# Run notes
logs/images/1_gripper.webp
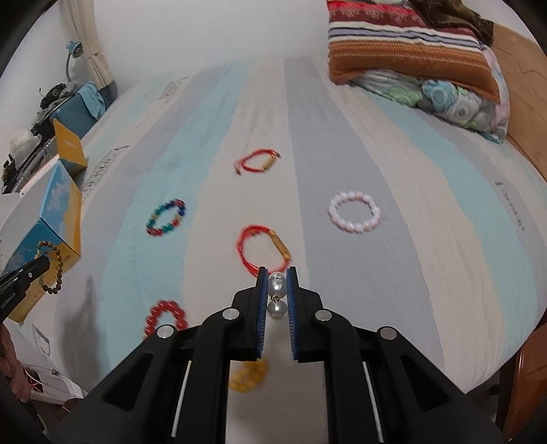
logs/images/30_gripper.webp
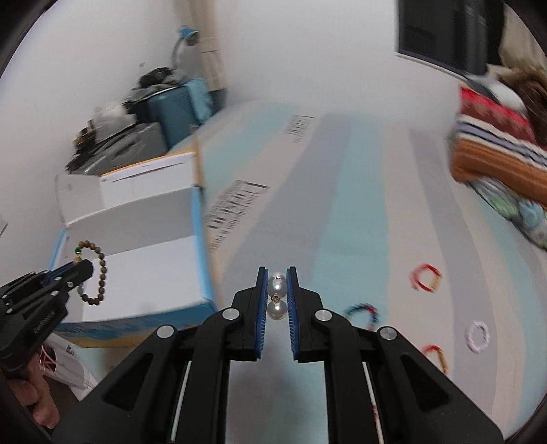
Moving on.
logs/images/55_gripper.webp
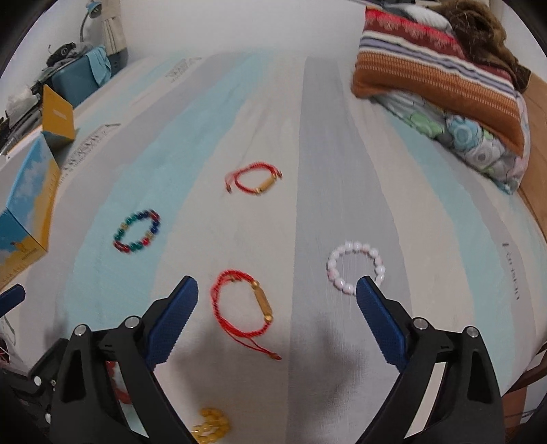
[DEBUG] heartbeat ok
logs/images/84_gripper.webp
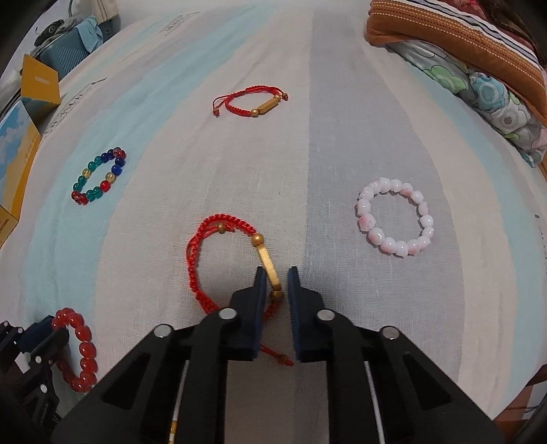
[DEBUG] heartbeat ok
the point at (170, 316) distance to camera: 4.2 inches
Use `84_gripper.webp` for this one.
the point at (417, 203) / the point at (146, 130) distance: 10.7 inches
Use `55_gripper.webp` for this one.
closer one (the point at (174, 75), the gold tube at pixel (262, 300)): the gold tube at pixel (262, 300)
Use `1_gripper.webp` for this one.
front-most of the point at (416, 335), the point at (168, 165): the point at (416, 335)
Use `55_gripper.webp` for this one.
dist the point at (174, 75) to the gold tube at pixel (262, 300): 34.5 inches
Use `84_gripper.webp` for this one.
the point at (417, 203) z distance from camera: 6.0 inches
